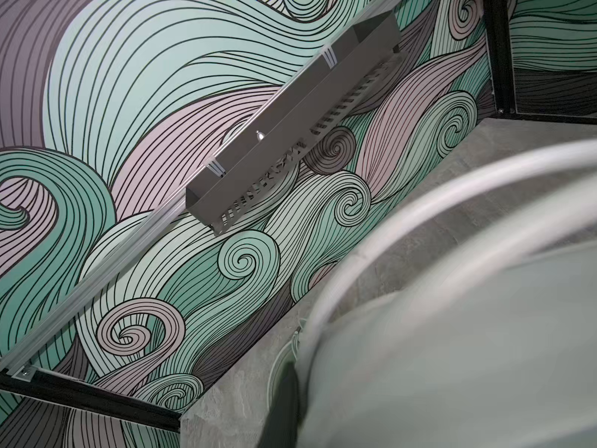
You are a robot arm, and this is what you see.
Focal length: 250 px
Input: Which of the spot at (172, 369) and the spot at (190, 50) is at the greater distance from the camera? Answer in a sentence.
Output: The spot at (172, 369) is further away.
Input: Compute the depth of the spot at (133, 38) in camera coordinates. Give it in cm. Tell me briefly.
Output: Looks like 38.8 centimeters.
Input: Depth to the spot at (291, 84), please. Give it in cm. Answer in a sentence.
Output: It's roughly 45.8 centimeters from the lens.
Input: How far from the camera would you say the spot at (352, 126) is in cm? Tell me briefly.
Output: Looks like 57.6 centimeters.
